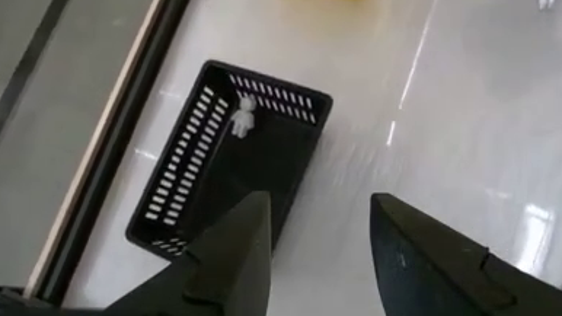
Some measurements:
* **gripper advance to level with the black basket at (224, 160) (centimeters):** 27.6
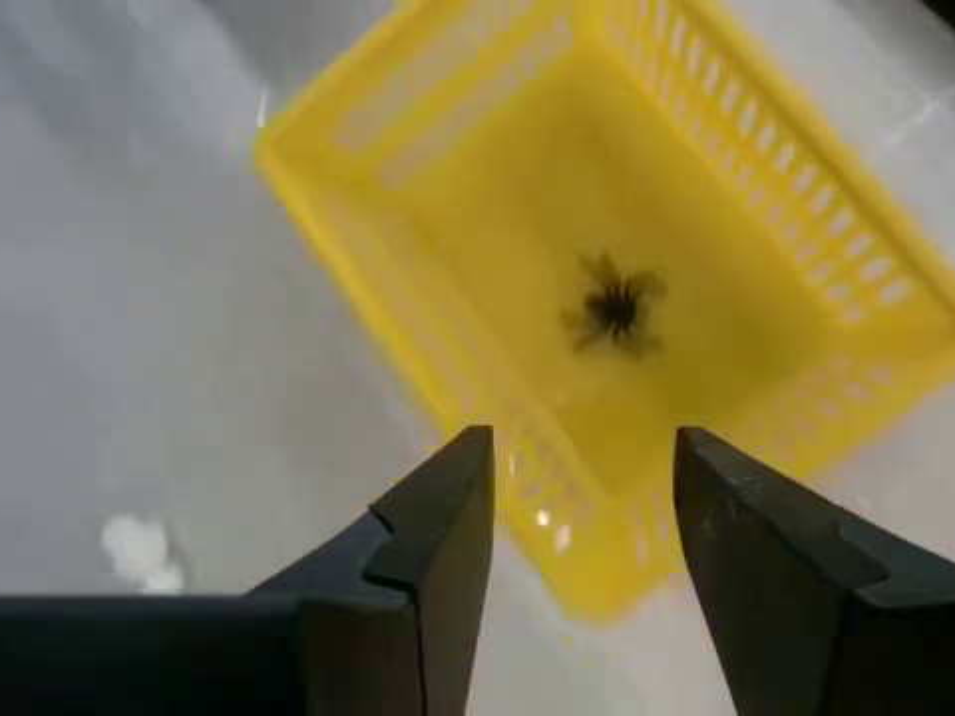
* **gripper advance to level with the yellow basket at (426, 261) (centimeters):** 11.3
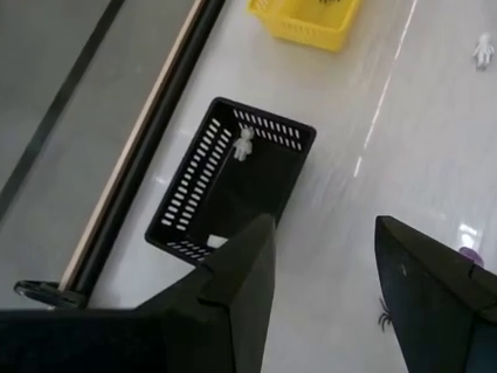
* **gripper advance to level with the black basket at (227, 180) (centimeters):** 27.9
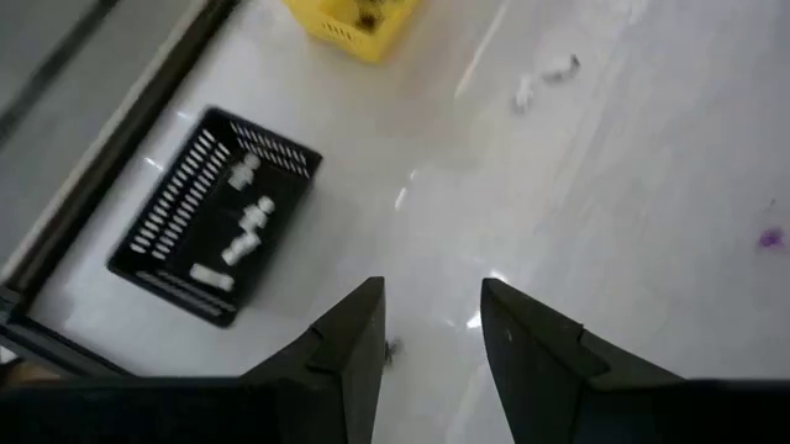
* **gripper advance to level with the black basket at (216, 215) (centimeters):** 24.7
